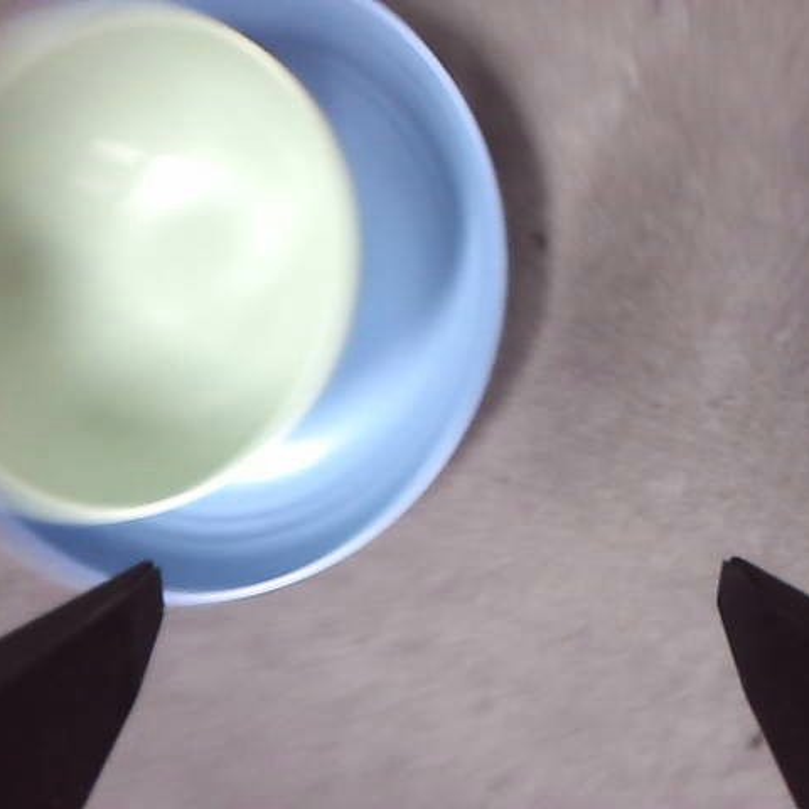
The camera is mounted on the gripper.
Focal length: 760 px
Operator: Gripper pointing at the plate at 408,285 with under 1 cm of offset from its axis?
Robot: No
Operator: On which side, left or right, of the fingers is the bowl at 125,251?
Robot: Left
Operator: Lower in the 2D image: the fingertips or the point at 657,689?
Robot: The point at 657,689
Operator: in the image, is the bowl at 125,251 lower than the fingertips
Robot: No
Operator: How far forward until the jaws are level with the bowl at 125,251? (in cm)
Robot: ~15.8 cm
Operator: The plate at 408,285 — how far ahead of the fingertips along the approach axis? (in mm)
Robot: ~139 mm
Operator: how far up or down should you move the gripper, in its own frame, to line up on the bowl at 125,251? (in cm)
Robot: Up by 2.6 cm
